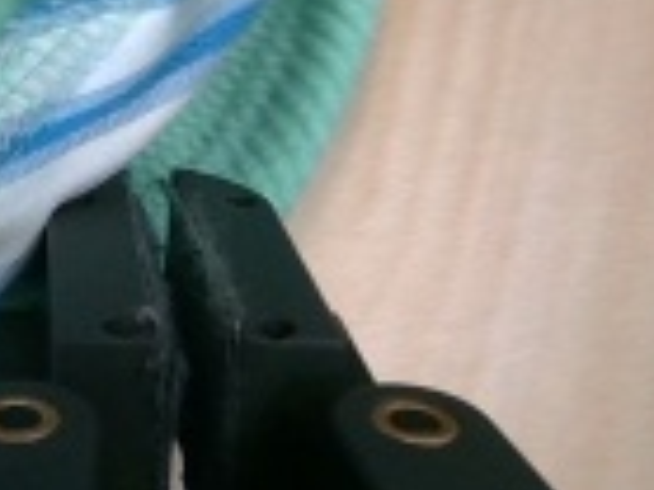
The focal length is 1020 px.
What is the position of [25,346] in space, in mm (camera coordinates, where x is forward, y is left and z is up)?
(80, 24, -8)

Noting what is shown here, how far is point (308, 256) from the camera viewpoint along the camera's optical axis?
0.125 metres

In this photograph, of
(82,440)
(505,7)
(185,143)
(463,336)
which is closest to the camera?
(82,440)

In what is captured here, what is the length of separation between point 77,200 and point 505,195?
0.221 feet

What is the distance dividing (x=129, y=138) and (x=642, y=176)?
0.082m

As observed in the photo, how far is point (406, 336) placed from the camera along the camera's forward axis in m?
0.129

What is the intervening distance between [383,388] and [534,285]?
0.221 feet

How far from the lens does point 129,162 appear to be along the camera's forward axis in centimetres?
9.6

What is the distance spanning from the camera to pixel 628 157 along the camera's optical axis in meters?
0.152

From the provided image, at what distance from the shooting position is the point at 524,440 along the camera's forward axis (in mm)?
130

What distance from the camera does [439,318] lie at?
0.132m

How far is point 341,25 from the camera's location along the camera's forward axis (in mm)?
119

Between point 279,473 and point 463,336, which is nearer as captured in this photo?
point 279,473

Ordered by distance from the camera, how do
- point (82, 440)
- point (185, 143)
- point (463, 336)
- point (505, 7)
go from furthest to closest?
point (505, 7) > point (463, 336) > point (185, 143) > point (82, 440)

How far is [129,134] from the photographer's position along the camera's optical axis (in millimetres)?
94

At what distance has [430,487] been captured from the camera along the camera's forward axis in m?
0.066

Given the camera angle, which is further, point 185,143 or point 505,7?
point 505,7

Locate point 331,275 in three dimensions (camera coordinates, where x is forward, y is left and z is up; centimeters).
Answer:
(12.8, 0.0, -0.4)

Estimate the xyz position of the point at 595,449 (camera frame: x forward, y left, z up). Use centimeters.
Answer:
(13.3, -3.0, -2.4)

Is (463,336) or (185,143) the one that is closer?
(185,143)

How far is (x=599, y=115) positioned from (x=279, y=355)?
92 mm
